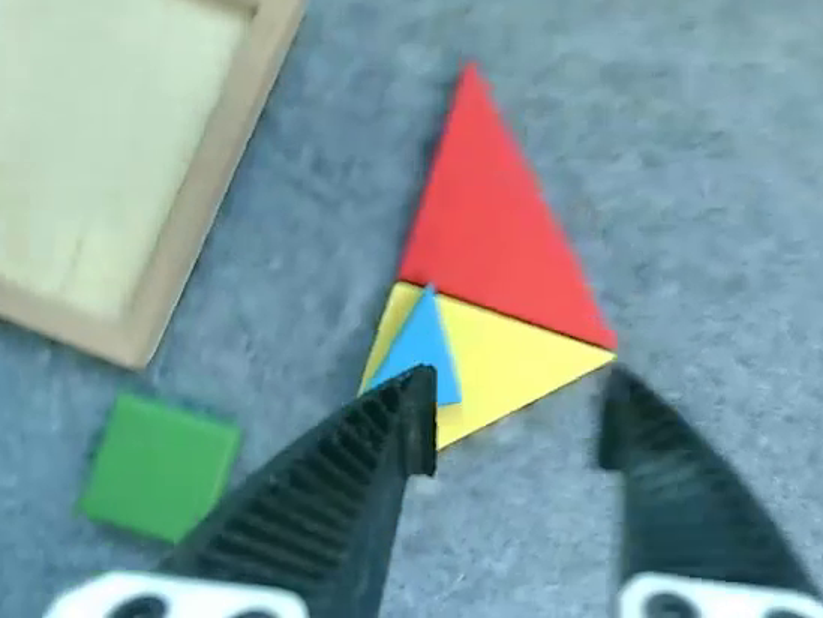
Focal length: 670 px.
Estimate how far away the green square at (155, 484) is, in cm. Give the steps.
Physical size ≈ 3.4 cm
Edge pixels: (140, 532), (179, 409)
Apparent size = √((179 - 140)² + (532 - 409)²) = 129 px
Depth = focal length · physical size / apparent size = 670 · 3.4 / 129 = 17.7 cm
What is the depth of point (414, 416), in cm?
11.1
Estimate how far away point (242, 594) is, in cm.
7.3
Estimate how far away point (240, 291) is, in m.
0.197
